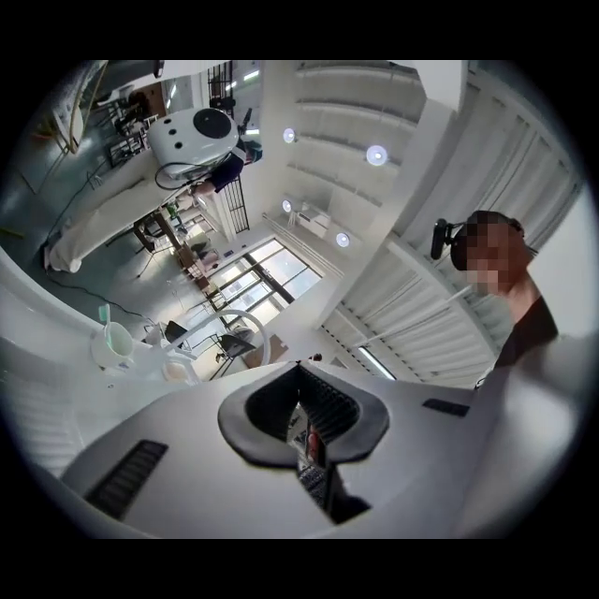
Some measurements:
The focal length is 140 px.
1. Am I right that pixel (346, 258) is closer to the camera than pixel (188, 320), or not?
no
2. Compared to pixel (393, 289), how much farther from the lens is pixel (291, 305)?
3.28 m
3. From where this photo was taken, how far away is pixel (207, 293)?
5.05 m
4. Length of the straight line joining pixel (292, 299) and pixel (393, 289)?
4.04 m
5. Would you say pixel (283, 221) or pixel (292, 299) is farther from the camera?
pixel (283, 221)
